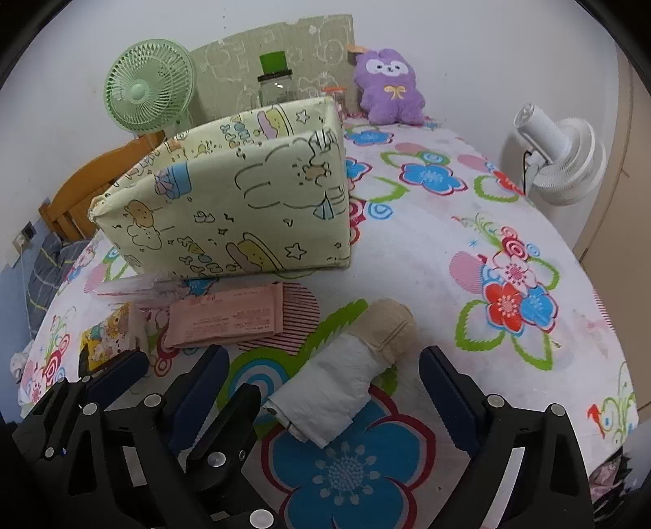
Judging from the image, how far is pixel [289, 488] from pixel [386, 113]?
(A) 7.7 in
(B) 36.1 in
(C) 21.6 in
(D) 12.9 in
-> C
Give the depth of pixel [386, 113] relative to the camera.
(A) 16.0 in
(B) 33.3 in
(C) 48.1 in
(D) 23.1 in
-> A
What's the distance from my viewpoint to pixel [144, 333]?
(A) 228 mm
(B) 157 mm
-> B
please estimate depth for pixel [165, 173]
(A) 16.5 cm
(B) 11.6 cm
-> B
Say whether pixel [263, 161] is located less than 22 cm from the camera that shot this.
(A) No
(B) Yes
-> B
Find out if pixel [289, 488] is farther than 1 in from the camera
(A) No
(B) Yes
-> B
